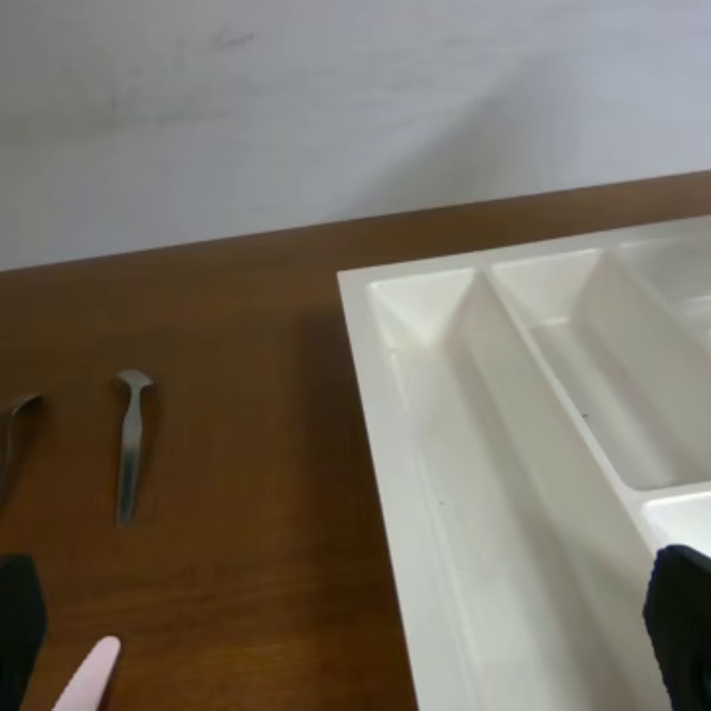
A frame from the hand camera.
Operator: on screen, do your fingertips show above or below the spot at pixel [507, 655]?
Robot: above
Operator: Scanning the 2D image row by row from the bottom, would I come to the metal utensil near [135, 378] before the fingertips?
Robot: no
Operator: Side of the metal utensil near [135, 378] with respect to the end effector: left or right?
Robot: left
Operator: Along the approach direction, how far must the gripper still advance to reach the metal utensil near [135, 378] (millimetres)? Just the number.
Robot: 307
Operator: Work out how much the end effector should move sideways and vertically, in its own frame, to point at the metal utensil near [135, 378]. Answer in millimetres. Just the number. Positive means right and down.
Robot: [-144, 129]
